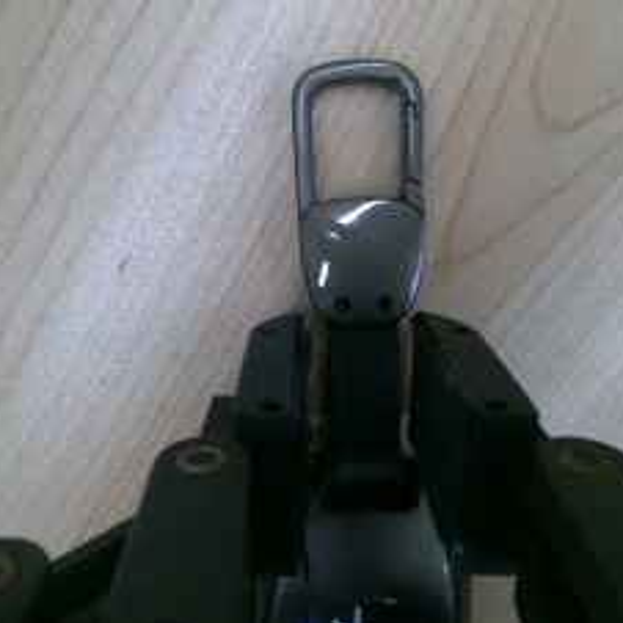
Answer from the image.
**The grey metal key clip seen at (365,252) — how wide is it in reality? I need it in centimeters.**
2.0 centimetres.

**How far back from the lens is the grey metal key clip seen at (365,252)?
1) 10.0 centimetres
2) 31.1 centimetres
3) 17.7 centimetres
4) 5.7 centimetres**
1) 10.0 centimetres

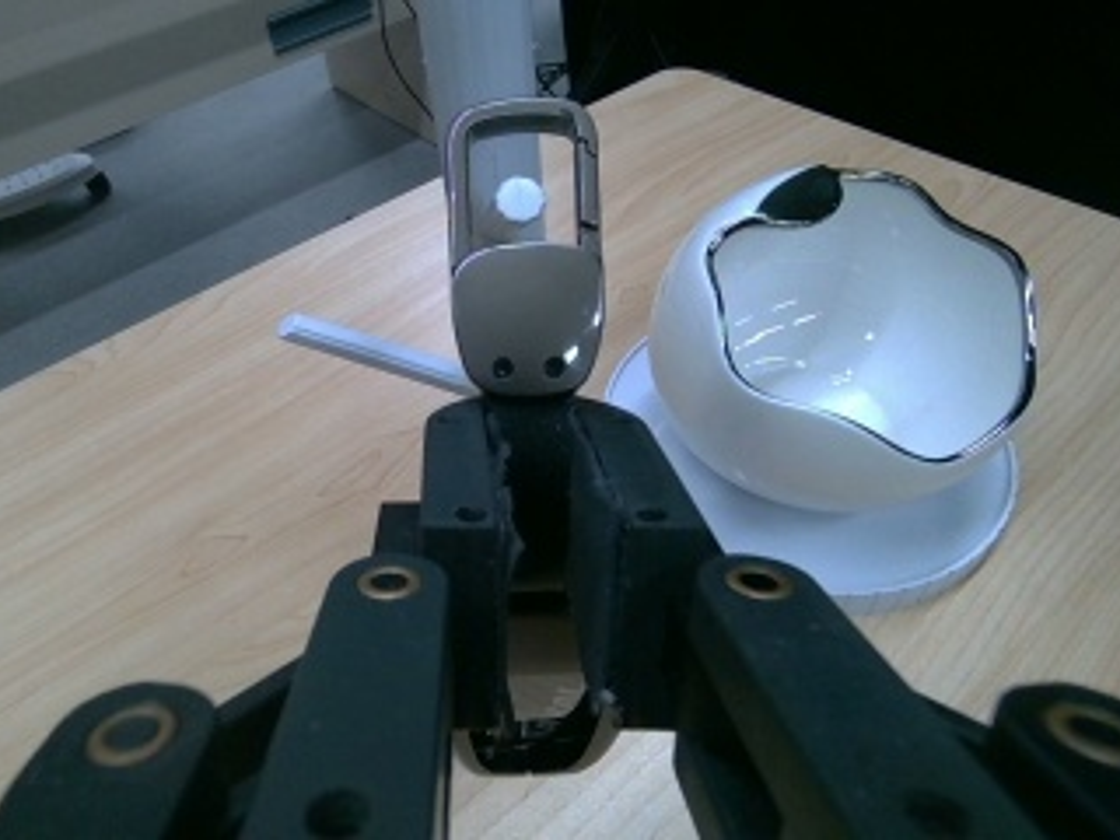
**The bowl — how wide is it in reality?
1) 13.4 centimetres
2) 7.9 centimetres**
1) 13.4 centimetres

**How far back from the lens is the grey metal key clip?
1) 10.9 centimetres
2) 5.4 centimetres**
1) 10.9 centimetres

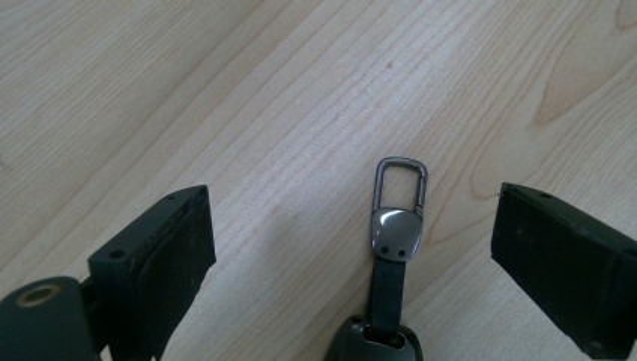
**The metal key clasp — how wide is it in reality?
1) 2.0 centimetres
2) 3.4 centimetres**
1) 2.0 centimetres

**How far back from the lens is the metal key clasp?
1) 82.6 centimetres
2) 24.6 centimetres
3) 13.4 centimetres
4) 45.0 centimetres**
3) 13.4 centimetres

